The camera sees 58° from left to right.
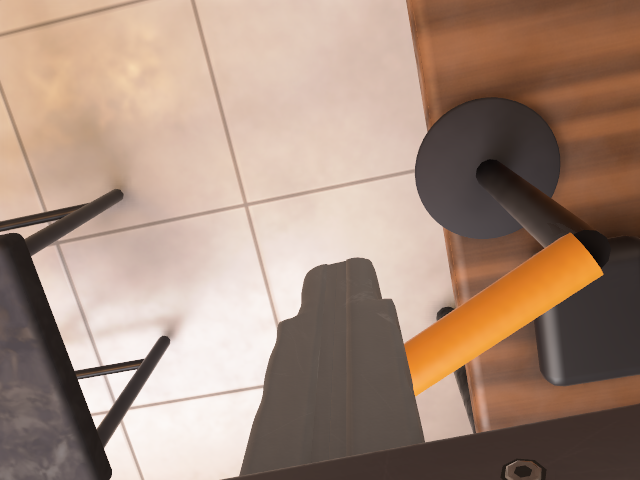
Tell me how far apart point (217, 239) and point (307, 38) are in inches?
18.65

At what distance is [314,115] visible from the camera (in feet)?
3.987

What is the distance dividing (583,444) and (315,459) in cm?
4.2

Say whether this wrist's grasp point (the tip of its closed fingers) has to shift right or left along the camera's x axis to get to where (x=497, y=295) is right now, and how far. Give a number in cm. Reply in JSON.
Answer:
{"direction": "right", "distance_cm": 7.9}

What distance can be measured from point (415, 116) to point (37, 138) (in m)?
0.812

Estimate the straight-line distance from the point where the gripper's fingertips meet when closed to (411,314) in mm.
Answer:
1182

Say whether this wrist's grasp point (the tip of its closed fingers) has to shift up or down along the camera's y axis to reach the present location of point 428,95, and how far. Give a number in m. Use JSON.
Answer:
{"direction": "up", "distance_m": 0.138}

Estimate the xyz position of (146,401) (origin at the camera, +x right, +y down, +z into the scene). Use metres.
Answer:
(-0.431, 0.401, 1.445)

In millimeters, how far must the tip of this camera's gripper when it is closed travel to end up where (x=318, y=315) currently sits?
42

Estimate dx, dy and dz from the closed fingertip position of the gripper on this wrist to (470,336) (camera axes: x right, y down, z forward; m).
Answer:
(0.066, 0.030, 0.102)

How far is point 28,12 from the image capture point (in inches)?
46.58

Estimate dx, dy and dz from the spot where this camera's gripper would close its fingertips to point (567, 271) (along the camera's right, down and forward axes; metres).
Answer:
(0.108, -0.003, 0.090)

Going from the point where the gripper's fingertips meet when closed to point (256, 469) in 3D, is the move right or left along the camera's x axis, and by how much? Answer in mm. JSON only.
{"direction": "left", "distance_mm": 18}

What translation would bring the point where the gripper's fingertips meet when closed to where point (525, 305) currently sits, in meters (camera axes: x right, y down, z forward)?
(0.091, 0.014, 0.096)

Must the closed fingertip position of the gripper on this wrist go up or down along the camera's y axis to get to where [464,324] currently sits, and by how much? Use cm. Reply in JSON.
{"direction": "down", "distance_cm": 2.4}

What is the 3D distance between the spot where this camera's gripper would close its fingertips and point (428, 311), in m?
1.183

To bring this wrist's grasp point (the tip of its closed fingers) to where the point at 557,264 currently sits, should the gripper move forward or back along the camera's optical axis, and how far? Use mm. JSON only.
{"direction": "forward", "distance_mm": 92}

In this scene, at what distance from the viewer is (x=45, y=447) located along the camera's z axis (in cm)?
90.0

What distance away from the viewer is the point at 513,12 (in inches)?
17.94

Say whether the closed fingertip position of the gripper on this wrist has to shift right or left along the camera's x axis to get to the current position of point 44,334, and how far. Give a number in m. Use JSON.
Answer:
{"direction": "left", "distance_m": 0.413}
